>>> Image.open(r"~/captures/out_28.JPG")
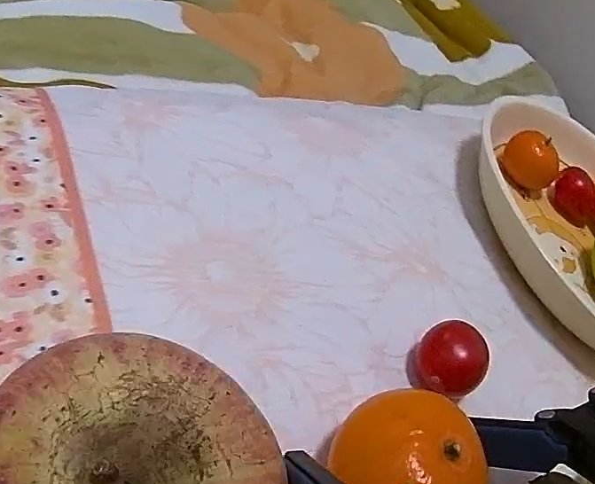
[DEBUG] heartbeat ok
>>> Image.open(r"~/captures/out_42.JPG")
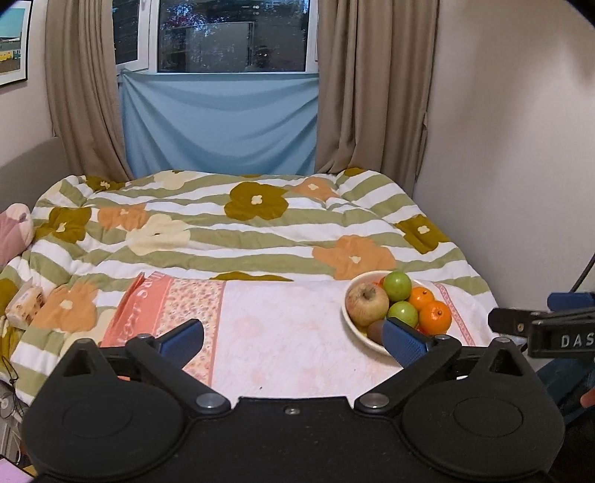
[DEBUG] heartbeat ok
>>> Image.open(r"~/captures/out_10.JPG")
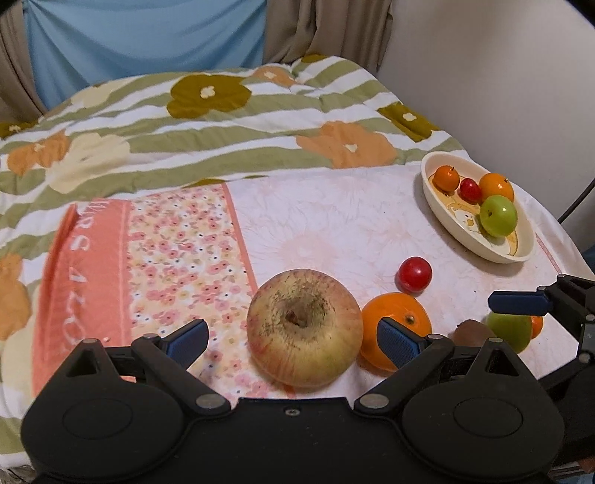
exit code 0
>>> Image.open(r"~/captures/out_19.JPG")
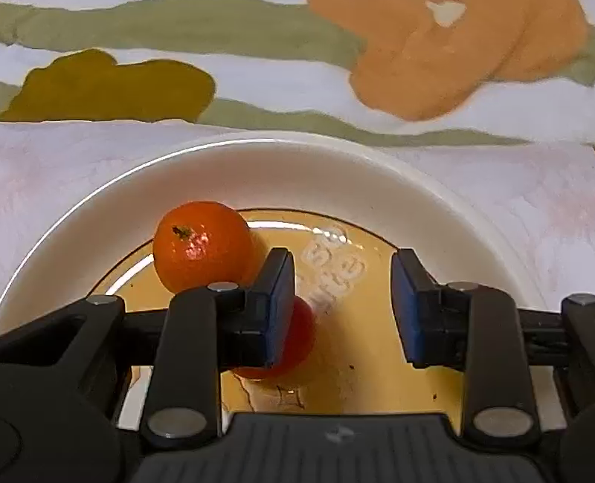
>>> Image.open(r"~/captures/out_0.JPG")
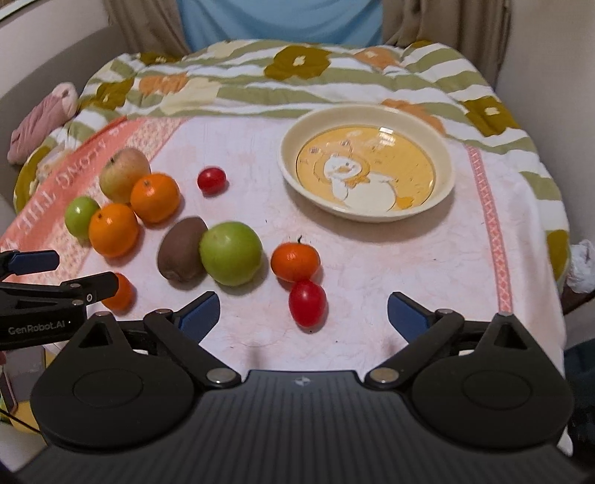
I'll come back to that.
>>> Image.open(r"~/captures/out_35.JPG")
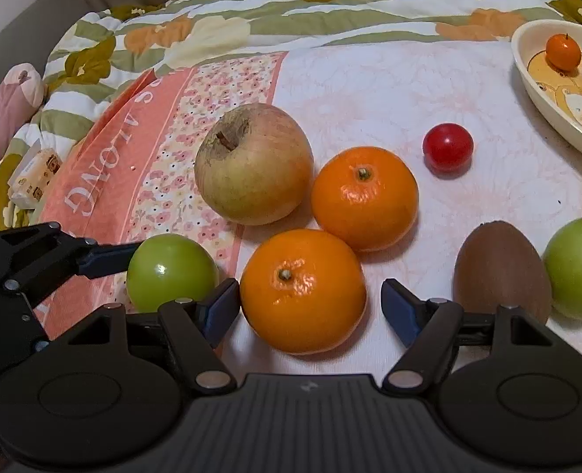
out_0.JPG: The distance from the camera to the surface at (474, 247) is 0.243m.
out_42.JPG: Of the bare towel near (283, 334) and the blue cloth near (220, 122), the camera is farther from the blue cloth.
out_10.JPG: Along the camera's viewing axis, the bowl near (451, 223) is 0.268m out.
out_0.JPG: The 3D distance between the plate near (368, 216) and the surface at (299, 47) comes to 1.013m.
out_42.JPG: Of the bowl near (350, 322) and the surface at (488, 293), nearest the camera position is the bowl near (350, 322).
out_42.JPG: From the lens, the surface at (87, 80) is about 0.920m away.
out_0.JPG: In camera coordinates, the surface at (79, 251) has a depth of 0.277m.
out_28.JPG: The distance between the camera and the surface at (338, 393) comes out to 0.256m.
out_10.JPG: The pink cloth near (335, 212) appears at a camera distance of 0.289m.
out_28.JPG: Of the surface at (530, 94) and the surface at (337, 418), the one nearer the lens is the surface at (337, 418).
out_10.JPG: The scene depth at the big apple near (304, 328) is 0.149m.
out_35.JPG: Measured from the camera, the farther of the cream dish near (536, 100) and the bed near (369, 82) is the bed.
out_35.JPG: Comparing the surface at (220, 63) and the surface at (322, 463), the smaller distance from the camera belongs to the surface at (322, 463).
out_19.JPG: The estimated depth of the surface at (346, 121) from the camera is 0.472m.
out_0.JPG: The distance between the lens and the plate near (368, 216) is 0.233m.
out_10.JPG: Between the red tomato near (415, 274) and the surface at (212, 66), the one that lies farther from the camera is the surface at (212, 66).
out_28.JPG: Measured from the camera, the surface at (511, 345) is 0.323m away.
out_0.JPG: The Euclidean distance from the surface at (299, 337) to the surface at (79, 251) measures 0.304m.
